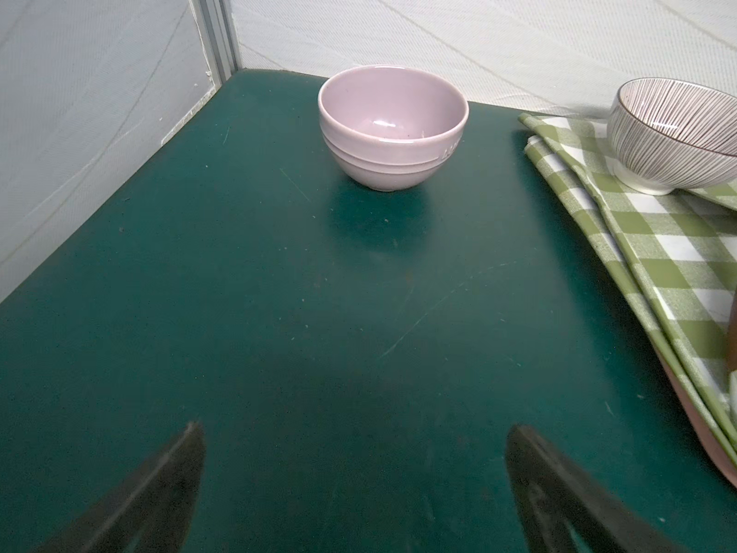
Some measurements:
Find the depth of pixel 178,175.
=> ~10.8 inches
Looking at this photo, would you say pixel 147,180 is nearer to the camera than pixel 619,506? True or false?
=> false
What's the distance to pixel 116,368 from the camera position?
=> ~6.8 inches
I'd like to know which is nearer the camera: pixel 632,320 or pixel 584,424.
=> pixel 584,424
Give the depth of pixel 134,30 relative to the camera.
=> ~11.5 inches
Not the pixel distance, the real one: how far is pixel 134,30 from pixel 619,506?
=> ~17.9 inches
